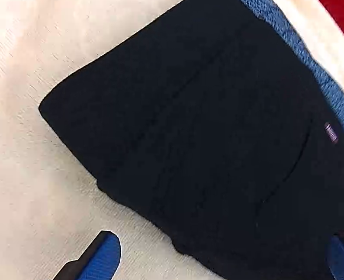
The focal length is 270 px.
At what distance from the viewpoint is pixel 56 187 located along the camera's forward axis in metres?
0.20

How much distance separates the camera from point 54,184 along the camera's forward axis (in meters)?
0.20

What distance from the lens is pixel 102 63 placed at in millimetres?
195

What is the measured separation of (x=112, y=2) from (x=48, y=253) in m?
0.23

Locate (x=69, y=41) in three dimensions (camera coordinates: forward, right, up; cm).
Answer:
(21.8, -9.6, 8.9)

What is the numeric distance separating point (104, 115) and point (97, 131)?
1.2 centimetres

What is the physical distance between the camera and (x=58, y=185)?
0.642 feet

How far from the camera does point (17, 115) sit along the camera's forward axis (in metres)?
0.19

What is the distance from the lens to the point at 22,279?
0.561 ft

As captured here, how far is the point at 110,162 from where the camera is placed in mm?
177

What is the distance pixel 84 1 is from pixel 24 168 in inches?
6.54

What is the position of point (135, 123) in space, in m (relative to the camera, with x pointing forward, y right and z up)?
(0.186, -0.025, 0.011)

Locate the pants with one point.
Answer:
(221, 144)

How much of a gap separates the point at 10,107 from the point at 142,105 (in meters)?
0.11

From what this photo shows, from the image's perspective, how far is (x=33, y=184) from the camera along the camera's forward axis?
0.19 m
